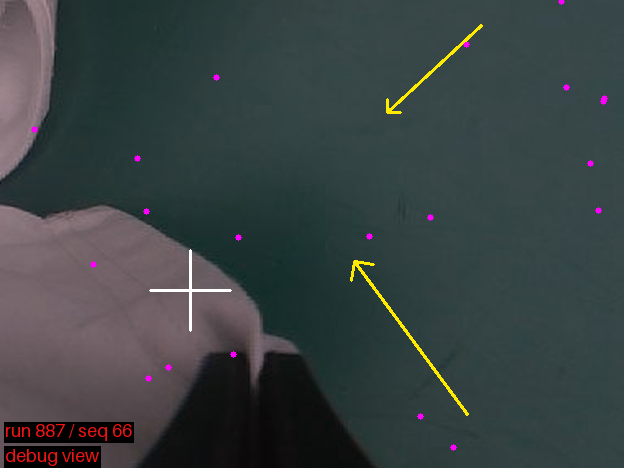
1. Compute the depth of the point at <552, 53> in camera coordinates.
0.278 m
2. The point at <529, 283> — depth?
0.281 m
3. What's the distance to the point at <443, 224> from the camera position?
0.278 m
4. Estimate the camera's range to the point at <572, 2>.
0.278 m
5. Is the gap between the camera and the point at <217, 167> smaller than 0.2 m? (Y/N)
N
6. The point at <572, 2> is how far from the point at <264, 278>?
0.138 m
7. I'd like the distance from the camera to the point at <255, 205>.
0.275 m
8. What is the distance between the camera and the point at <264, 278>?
0.276 m
